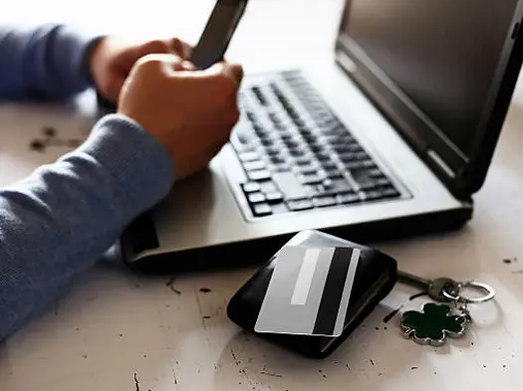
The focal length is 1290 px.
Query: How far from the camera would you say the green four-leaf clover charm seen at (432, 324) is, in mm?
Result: 902 mm
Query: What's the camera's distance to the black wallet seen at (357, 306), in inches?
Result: 35.0 in
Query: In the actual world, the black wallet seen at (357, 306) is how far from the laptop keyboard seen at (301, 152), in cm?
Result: 21.9 cm
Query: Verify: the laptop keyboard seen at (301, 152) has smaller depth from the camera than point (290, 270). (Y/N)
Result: N
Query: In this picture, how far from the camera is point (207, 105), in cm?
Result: 100.9 cm
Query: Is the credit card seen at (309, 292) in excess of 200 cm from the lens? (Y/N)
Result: N
